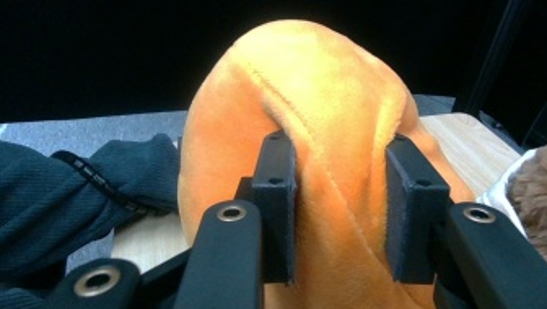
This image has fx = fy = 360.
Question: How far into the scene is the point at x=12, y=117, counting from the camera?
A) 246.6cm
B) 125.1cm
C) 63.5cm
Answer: B) 125.1cm

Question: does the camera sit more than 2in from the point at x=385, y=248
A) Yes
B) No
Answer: A) Yes

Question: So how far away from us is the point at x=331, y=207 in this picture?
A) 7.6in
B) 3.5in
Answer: B) 3.5in

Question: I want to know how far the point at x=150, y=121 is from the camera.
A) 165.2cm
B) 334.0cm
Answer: A) 165.2cm

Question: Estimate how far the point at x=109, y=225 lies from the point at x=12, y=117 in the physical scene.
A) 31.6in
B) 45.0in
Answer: B) 45.0in

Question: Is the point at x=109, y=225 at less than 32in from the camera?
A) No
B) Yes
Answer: B) Yes

